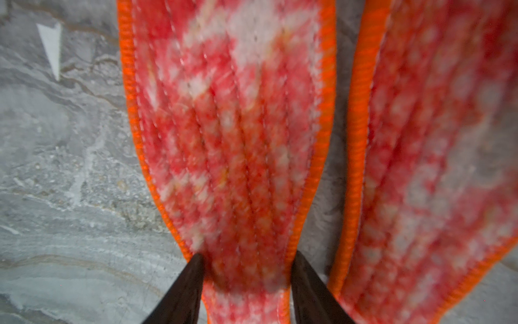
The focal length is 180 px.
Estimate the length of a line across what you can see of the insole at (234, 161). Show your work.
Actual span ~ 7.5 cm
Endpoints: (140, 161), (323, 161)
Span in pixels = 323 - 140 = 183 px
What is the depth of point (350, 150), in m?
0.07
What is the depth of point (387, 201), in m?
0.07
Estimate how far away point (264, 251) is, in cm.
8.5
